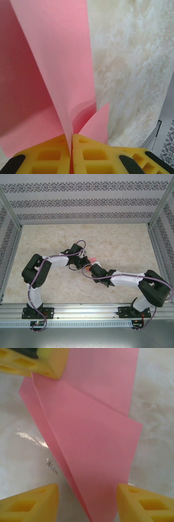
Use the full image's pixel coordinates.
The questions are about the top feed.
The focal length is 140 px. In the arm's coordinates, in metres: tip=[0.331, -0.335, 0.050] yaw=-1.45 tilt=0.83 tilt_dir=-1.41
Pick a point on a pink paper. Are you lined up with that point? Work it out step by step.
Pink paper: at (37, 72)
Going straight down, the gripper lands at: (44, 120)
Error right in the picture ≈ -0.001 m
Error up in the picture ≈ 0.040 m
Picture right, in the arm's axes = (cos(yaw), sin(yaw)) = (cos(-1.45), sin(-1.45)) = (0.121, -0.993)
Picture up, in the arm's axes = (-sin(yaw), cos(yaw)) = (0.993, 0.121)
Move = error right × picture right + error up × picture up = -0.001 × (0.121, -0.993) + 0.040 × (0.993, 0.121) = (0.040, 0.006) m
Target = tip + move = (0.331, -0.335) + (0.040, 0.006) = (0.371, -0.329) m
Length of the move = √(0.040² + 0.006²) = 0.040 m
Lined up (within 0.02 m)? 0.040 ≥ 0.02, so no
